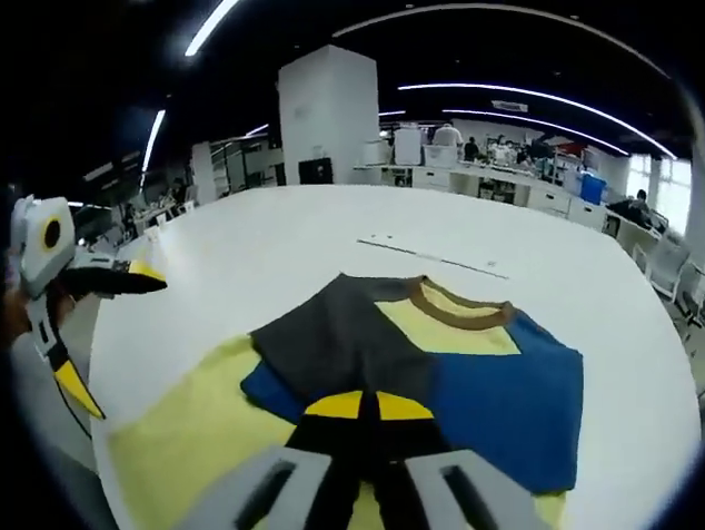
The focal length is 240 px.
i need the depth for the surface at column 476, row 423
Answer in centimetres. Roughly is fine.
Somewhere near 13 centimetres.
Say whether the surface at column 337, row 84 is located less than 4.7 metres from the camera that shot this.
yes
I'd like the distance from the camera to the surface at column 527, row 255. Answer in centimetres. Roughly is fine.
It's 36 centimetres away.
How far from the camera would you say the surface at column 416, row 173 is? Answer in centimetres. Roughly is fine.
I'd estimate 212 centimetres.
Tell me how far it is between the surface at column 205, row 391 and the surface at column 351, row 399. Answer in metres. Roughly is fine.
Just about 0.18 metres.
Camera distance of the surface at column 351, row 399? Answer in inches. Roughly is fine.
Approximately 4 inches.
